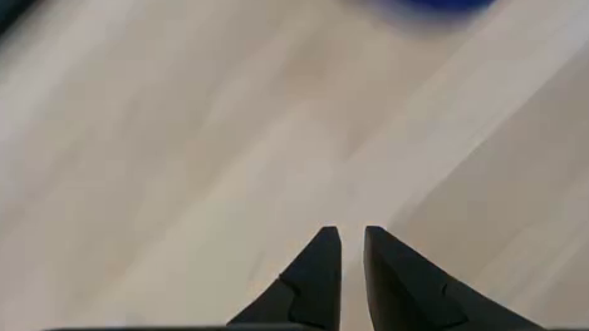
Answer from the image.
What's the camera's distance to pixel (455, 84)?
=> 23.0 centimeters
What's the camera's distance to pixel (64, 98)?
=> 29.5 centimeters
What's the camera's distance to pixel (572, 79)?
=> 21.5 centimeters
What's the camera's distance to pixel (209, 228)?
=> 25.0 centimeters
